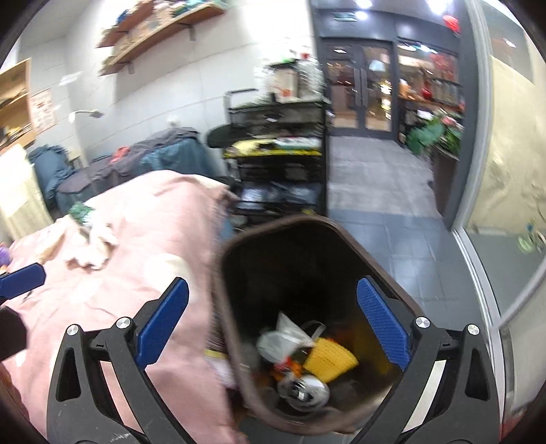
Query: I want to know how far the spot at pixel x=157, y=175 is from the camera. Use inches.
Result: 18.1
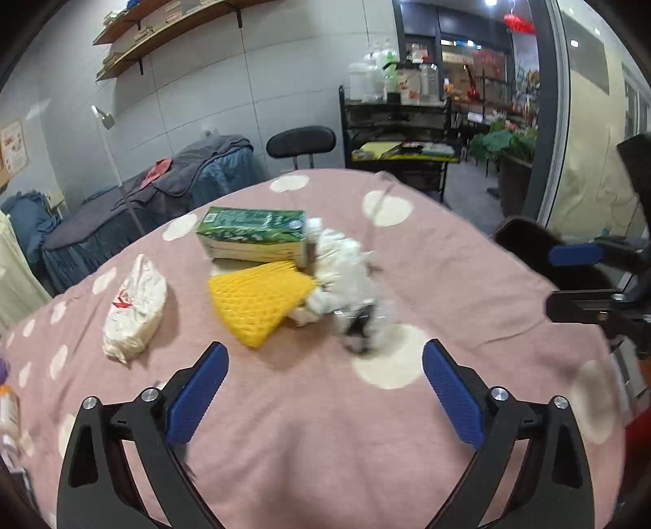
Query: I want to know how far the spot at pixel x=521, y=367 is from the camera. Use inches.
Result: 5.0
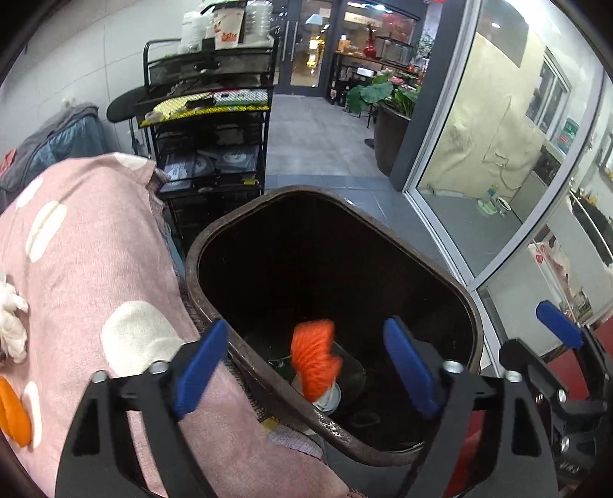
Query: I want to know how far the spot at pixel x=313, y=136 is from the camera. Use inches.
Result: 88.2
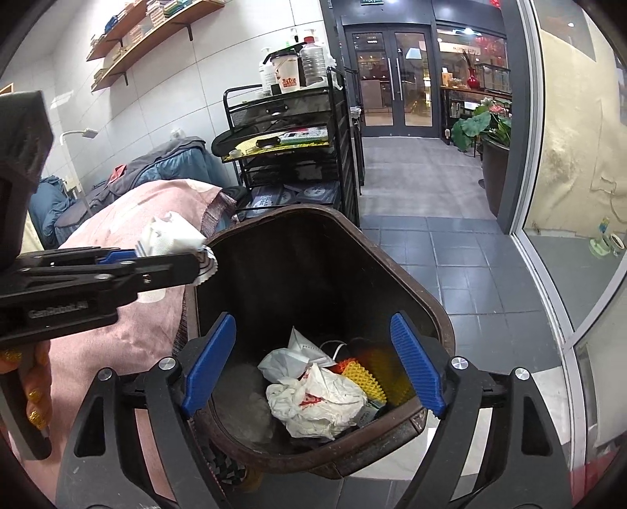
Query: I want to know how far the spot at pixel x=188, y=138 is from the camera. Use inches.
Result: 43.4
